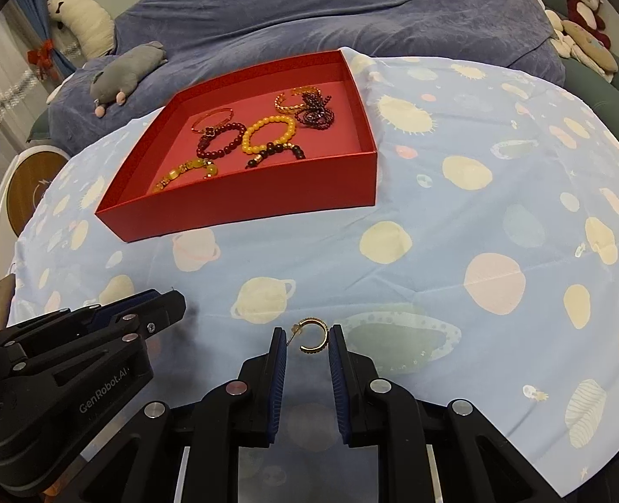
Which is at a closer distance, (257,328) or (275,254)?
(257,328)

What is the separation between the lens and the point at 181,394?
14.3 cm

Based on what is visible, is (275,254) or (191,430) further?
(275,254)

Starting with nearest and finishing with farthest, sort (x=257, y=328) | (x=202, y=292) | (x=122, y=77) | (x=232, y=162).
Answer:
1. (x=257, y=328)
2. (x=202, y=292)
3. (x=232, y=162)
4. (x=122, y=77)

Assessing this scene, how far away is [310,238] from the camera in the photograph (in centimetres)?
18.7

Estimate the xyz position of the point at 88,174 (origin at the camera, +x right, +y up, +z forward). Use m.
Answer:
(-0.411, 0.153, 0.365)

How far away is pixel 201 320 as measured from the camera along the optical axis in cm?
17.0

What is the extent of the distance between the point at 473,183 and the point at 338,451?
21.5 cm

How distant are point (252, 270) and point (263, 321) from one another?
0.038 metres

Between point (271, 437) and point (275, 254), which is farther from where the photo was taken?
point (275, 254)

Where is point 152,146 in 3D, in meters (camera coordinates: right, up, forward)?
(-0.189, 0.131, 0.270)

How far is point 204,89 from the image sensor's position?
31.6 centimetres

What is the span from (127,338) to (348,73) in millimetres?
286

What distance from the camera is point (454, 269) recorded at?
0.155 m

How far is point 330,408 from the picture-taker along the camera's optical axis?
0.127 m

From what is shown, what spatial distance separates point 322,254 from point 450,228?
92mm

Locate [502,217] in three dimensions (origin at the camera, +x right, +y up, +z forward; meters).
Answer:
(0.148, 0.029, 0.167)

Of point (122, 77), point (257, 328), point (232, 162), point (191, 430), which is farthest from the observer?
point (122, 77)

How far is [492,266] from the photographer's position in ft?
0.492

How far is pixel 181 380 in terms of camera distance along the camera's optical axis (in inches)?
5.85

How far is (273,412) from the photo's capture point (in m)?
0.070

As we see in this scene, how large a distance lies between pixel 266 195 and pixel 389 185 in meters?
0.094

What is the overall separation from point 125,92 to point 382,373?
4.065 feet
